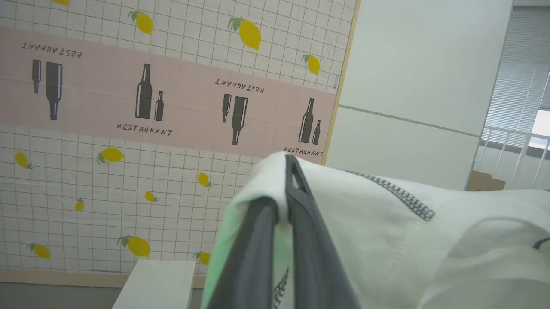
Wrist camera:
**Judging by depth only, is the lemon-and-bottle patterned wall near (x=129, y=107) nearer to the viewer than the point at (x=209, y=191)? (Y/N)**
Y.

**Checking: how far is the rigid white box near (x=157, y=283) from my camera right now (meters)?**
Roughly 0.718 m.

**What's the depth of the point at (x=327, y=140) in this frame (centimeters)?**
Roughly 87.6 cm.

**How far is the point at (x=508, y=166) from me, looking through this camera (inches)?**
Roughly 91.2 in.

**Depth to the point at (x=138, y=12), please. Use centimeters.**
Roughly 63.4 cm.

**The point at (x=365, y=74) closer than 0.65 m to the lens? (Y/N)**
N.

